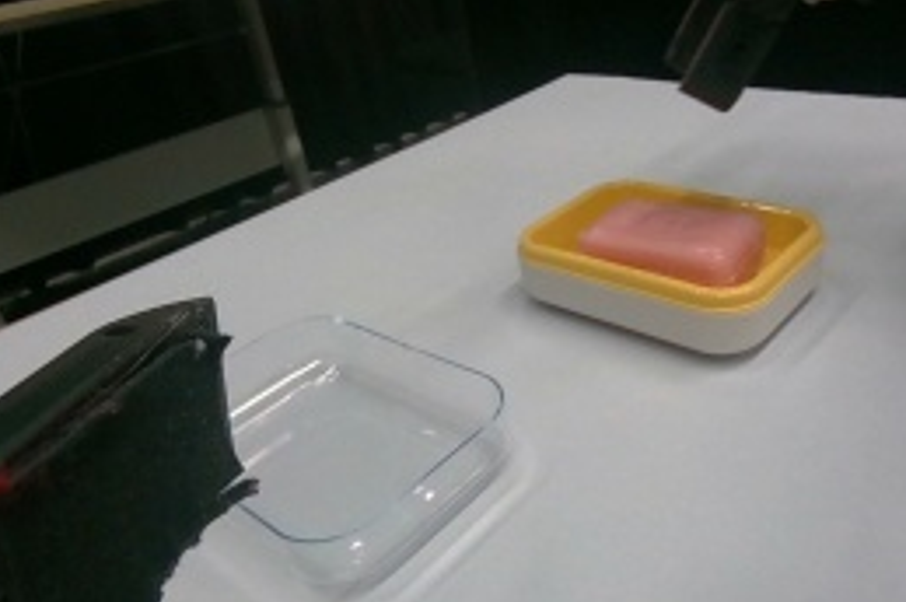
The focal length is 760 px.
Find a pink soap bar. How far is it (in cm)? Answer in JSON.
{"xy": [694, 243], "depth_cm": 33.6}
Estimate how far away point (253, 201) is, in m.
2.233
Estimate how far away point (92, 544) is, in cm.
6.7
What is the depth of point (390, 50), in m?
2.387
